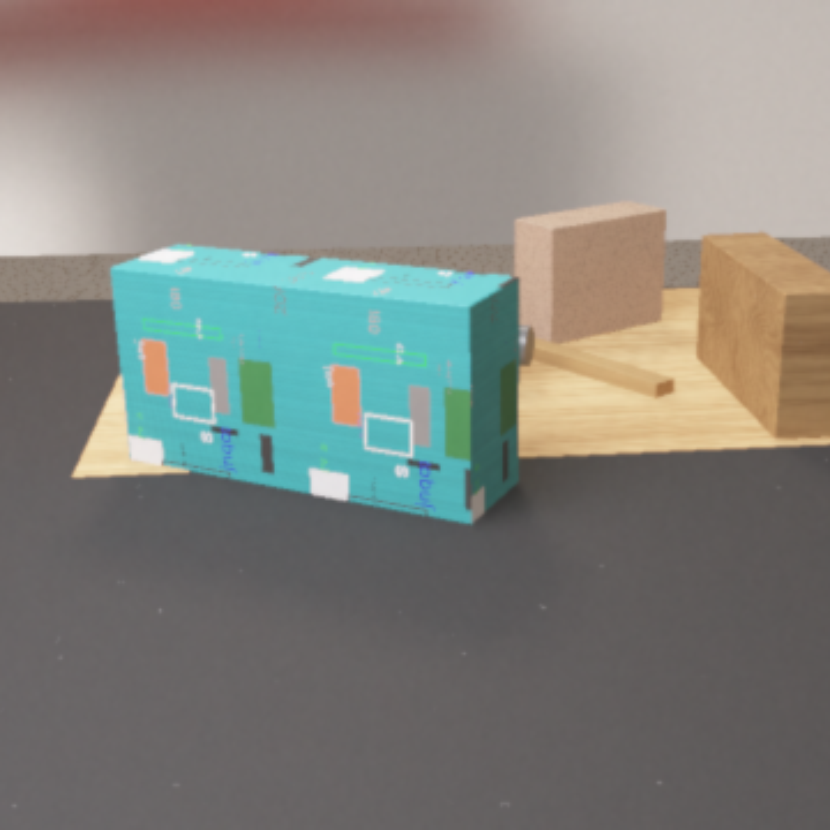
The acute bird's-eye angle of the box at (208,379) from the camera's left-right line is 27°.
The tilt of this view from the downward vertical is 70°.
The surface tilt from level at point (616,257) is 90°.
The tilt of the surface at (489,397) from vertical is 0°.
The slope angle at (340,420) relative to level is 90°.
